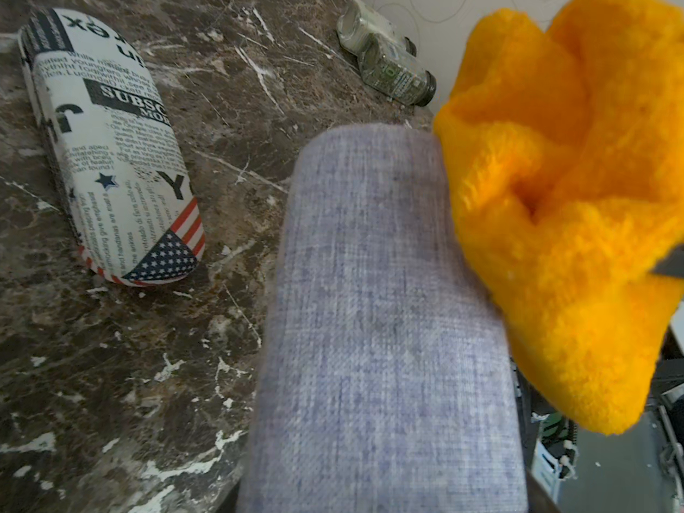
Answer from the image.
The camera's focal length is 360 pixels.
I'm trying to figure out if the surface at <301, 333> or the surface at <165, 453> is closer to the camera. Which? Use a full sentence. The nearer to the camera, of the surface at <301, 333> and the surface at <165, 453>, is the surface at <301, 333>.
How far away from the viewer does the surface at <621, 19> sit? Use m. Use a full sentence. The range from the camera to the surface at <621, 19> is 0.080m.
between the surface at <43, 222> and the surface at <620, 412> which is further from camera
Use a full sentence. When the surface at <43, 222> and the surface at <620, 412> are compared by camera distance, the farther is the surface at <43, 222>.
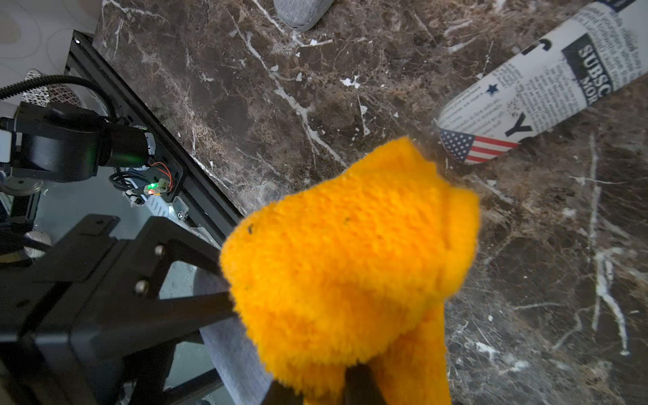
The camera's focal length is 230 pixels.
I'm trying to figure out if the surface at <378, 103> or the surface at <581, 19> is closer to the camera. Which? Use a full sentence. The nearer to the camera, of the surface at <378, 103> and the surface at <581, 19>, is the surface at <581, 19>.
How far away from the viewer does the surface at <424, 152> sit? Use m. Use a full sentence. The range from the camera to the surface at <424, 152> is 0.235m.
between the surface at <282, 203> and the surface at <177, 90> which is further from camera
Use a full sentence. When the surface at <282, 203> and the surface at <177, 90> are compared by camera distance, the farther is the surface at <177, 90>.
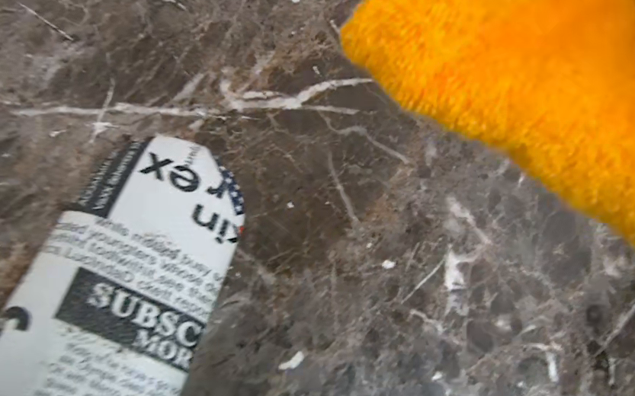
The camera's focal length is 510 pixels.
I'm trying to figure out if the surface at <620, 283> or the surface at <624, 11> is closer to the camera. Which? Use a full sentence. The nearer to the camera, of the surface at <620, 283> and the surface at <624, 11>, is the surface at <624, 11>.
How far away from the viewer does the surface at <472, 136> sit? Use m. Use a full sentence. The range from the camera to the surface at <472, 136> is 0.123m.
